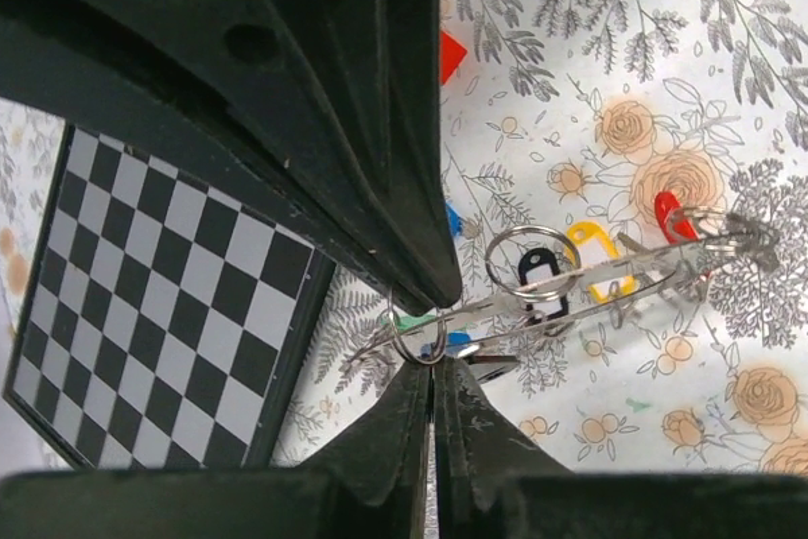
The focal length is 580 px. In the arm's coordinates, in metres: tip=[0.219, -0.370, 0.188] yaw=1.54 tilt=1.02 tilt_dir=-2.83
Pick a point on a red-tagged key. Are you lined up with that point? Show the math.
Red-tagged key: pixel (665, 204)
Spot straight below the gripper: (602, 352)
Offset right in the picture ≈ 0.034 m
Offset up in the picture ≈ 0.074 m
Picture right, in the arm's axes = (cos(yaw), sin(yaw)) = (cos(1.54), sin(1.54)) = (0.031, 1.000)
Picture up, in the arm's axes = (-sin(yaw), cos(yaw)) = (-1.000, 0.031)
Move = offset right * picture right + offset up * picture up = 0.034 * (0.031, 1.000) + 0.074 * (-1.000, 0.031) = (-0.073, 0.036) m
New position = tip + move = (0.219, -0.370) + (-0.073, 0.036) = (0.146, -0.334) m
Distance to move = sqrt((-0.073)^2 + 0.036^2) = 0.081 m
Lined up (within 0.02 m)? 0.081 >= 0.02, so no
